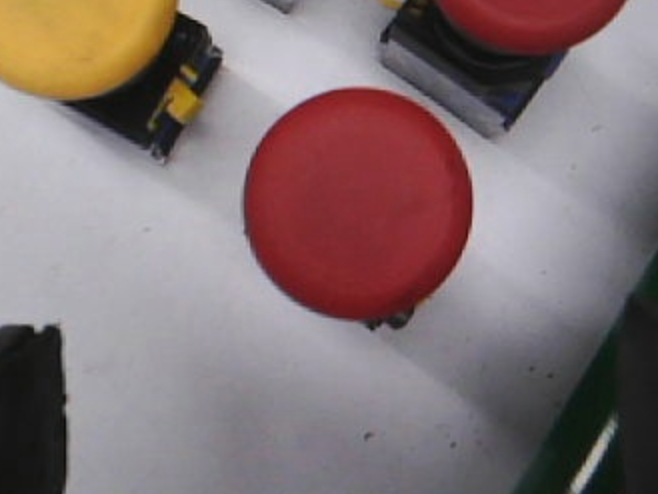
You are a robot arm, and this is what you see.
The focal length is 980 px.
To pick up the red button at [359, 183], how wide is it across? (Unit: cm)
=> approx. 3.7cm
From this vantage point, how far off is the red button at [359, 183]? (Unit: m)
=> approx. 0.161m
